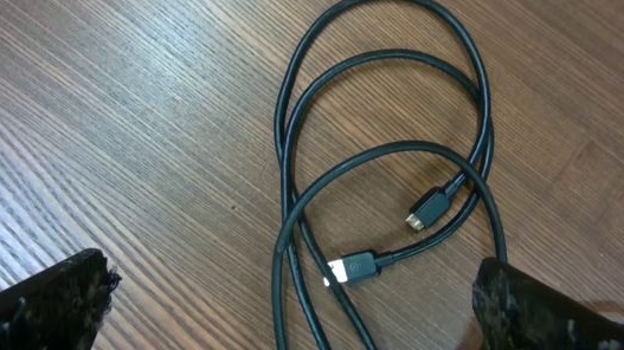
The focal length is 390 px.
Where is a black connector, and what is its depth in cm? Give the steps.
Pixel: (429, 209)
Opposite edges: (412, 226), (446, 192)
Size in pixels = sqrt((446 - 412)^2 + (226 - 192)^2) = 48 px
Real size ≈ 2.8 cm
Depth = focal length * real size / size in pixels = 390 * 2.8 / 48 = 22.8 cm
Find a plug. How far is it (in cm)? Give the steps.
Pixel: (355, 267)
Opposite edges: (335, 275), (377, 260)
Size in pixels = sqrt((377 - 335)^2 + (275 - 260)^2) = 45 px
Real size ≈ 2.5 cm
Depth = focal length * real size / size in pixels = 390 * 2.5 / 45 = 21.7 cm
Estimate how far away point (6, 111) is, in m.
0.218
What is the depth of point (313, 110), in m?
0.228
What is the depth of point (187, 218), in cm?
21.8
